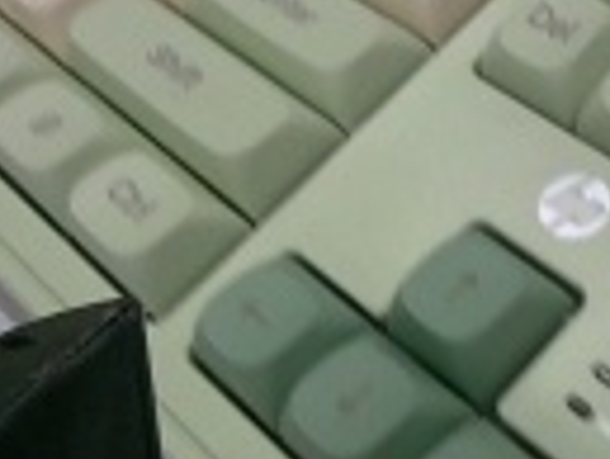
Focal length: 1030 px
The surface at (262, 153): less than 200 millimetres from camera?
yes

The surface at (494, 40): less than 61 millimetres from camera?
no

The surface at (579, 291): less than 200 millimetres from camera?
yes

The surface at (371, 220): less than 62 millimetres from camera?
no

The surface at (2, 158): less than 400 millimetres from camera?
yes

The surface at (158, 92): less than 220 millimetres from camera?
yes

